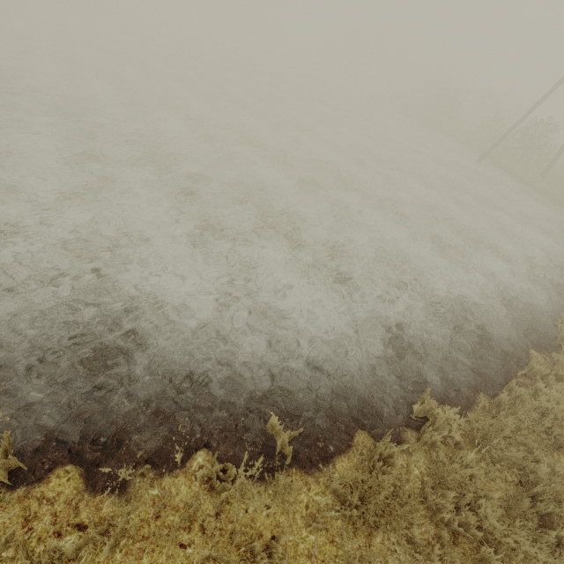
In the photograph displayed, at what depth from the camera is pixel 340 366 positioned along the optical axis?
4848mm

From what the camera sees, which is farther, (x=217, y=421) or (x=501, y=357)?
(x=501, y=357)

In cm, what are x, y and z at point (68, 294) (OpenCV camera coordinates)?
(-369, 22, 488)

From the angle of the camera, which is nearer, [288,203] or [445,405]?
[445,405]

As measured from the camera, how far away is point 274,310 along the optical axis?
5.55 meters

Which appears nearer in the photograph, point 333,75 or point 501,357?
point 501,357

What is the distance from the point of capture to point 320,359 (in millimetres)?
4875

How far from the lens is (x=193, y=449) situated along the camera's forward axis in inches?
135

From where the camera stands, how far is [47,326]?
14.3 ft

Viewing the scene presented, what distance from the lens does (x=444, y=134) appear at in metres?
25.5

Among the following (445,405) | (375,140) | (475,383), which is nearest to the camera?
(445,405)

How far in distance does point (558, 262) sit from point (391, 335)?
28.7 feet

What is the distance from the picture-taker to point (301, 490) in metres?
3.34

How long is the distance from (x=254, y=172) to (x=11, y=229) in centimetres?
738

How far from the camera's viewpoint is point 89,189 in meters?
7.54

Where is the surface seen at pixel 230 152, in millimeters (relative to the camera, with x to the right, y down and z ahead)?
(-2154, -5394, 11781)

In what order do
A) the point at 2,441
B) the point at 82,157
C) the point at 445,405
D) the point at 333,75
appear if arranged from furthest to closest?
the point at 333,75 → the point at 82,157 → the point at 445,405 → the point at 2,441

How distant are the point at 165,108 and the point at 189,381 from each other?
1568 centimetres

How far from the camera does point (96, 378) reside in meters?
3.89

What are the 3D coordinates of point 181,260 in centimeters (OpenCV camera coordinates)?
(-221, -47, 616)

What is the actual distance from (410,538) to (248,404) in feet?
7.82

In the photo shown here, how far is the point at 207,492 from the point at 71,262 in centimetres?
485
